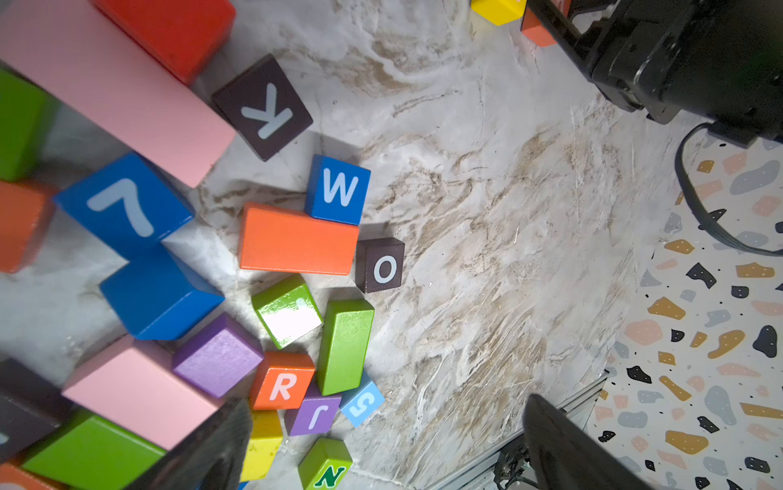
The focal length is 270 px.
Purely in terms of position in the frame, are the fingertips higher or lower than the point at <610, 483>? higher
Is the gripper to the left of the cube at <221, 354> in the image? no
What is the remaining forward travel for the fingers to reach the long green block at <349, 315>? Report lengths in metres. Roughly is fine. 0.08 metres
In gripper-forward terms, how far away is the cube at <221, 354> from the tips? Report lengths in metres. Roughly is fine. 0.04 metres
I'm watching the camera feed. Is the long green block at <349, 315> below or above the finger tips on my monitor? above
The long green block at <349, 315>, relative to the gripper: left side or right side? left
